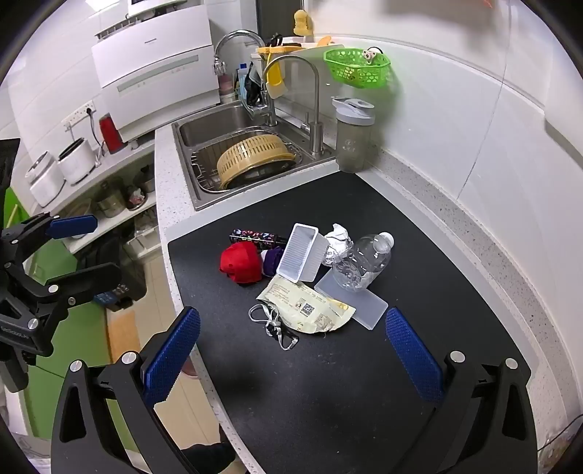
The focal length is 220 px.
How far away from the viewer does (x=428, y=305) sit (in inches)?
12.01

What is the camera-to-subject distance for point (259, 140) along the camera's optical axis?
47.0 centimetres

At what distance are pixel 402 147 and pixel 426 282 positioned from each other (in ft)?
1.01

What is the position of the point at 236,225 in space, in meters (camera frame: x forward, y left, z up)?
(0.421, 0.109, 0.042)

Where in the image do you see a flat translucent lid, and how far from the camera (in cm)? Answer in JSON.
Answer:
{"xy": [359, 301], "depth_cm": 31.3}

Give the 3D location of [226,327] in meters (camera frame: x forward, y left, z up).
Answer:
(0.302, 0.098, -0.117)

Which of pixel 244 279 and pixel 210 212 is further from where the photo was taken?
pixel 210 212

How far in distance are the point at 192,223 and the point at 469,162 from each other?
0.56 metres

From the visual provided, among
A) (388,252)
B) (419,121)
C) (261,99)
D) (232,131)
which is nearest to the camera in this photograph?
(388,252)

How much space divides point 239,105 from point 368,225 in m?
0.93

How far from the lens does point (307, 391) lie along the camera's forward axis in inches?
9.66

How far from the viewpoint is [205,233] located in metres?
0.41

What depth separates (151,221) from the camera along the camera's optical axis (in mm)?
1308

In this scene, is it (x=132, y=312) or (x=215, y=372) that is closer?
(x=215, y=372)

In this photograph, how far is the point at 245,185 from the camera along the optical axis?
1.599ft

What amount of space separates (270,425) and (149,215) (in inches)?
60.84

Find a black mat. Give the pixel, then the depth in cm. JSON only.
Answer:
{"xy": [328, 401], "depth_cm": 23.6}

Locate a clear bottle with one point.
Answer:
[364, 264]

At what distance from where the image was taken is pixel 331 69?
0.37 m

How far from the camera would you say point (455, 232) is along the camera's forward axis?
1.262 ft
